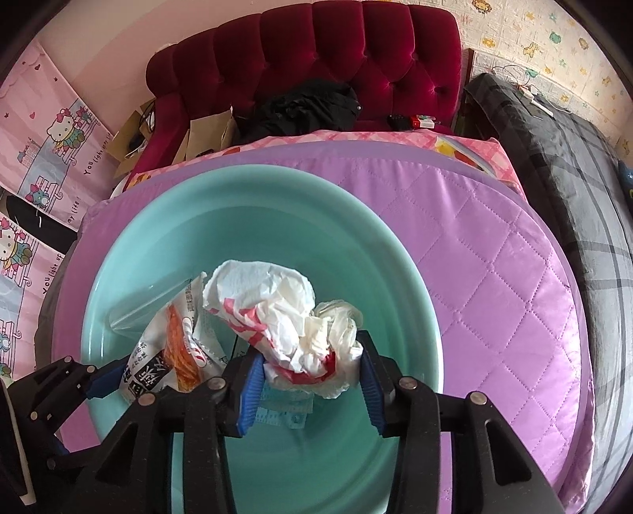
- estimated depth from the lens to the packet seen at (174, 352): 10.2 centimeters
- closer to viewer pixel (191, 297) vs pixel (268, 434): pixel (191, 297)
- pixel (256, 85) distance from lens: 67.1 centimeters
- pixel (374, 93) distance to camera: 67.3 centimeters
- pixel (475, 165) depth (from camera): 24.7 centimeters
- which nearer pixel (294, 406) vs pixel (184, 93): pixel (294, 406)
